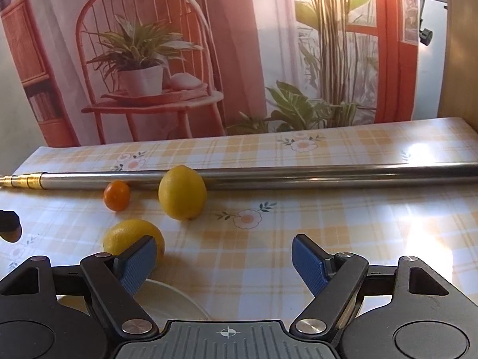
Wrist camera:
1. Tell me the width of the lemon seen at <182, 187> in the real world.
53 millimetres
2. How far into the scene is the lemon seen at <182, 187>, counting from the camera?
313 millimetres
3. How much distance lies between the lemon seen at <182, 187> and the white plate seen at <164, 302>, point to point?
124 millimetres
